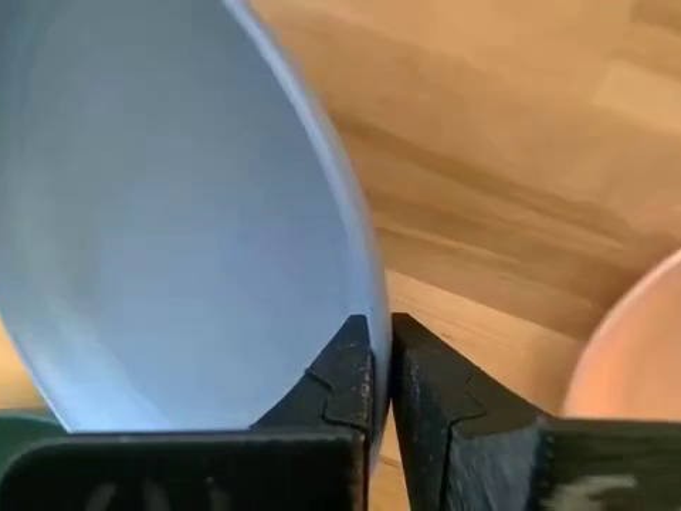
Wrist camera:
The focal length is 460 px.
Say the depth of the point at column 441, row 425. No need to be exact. About 6 centimetres from the camera.
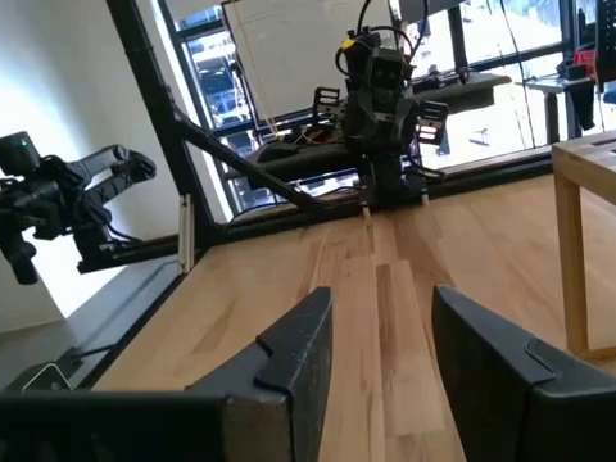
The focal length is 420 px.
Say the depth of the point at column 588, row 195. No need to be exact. About 56 centimetres from the camera.
